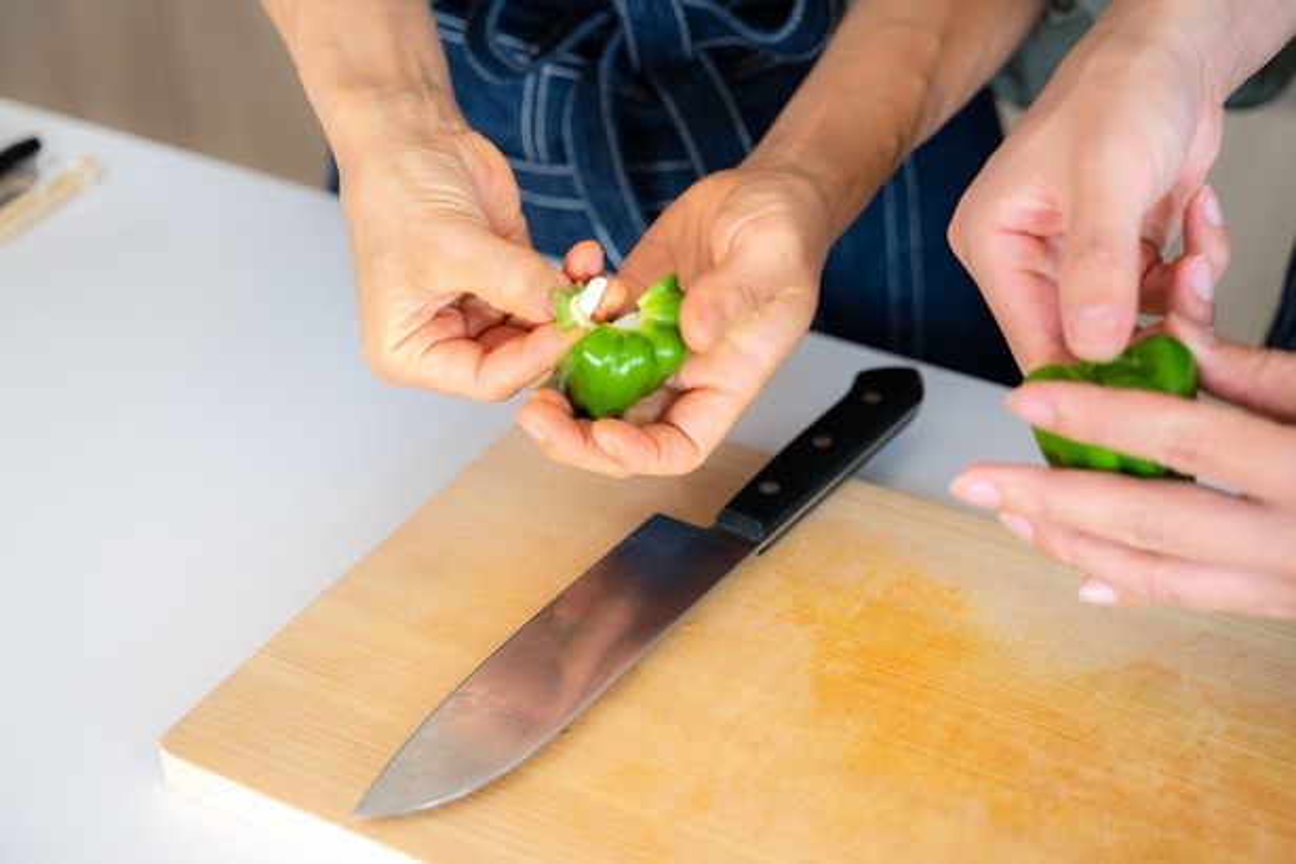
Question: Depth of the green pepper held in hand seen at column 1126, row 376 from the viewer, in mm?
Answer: 874 millimetres.

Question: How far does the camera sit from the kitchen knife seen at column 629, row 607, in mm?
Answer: Approximately 935 millimetres.

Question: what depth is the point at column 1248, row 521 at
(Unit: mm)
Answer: Looks like 818 millimetres.

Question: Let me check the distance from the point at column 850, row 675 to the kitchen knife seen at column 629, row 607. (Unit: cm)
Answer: approx 8.7 centimetres

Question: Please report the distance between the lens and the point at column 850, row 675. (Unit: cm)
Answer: 92.9 centimetres from the camera.

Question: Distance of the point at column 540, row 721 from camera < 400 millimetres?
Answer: No

